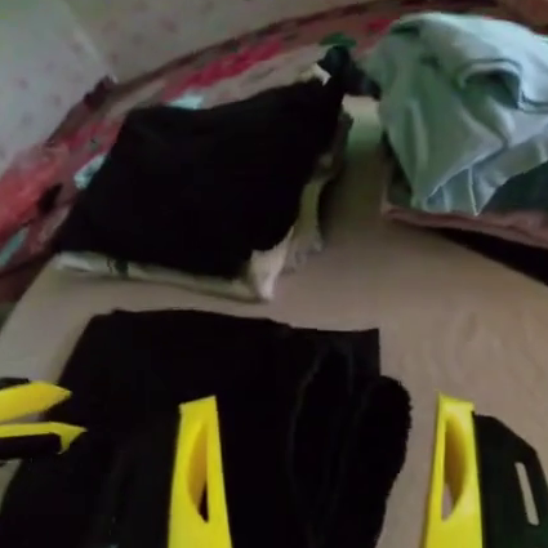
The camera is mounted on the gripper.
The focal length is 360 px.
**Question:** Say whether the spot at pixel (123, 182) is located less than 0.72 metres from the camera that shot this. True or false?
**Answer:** True.

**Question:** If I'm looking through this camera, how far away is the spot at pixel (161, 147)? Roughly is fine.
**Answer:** About 0.46 metres.

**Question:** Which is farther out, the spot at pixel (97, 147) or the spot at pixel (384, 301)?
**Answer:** The spot at pixel (97, 147).

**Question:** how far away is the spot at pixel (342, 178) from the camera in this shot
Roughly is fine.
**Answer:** About 0.45 metres.

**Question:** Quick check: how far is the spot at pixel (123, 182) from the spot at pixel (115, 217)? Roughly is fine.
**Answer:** About 0.05 metres.

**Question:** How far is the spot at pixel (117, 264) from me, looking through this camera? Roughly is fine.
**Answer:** About 0.47 metres.

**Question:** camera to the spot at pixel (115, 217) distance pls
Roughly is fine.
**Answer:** About 0.44 metres.

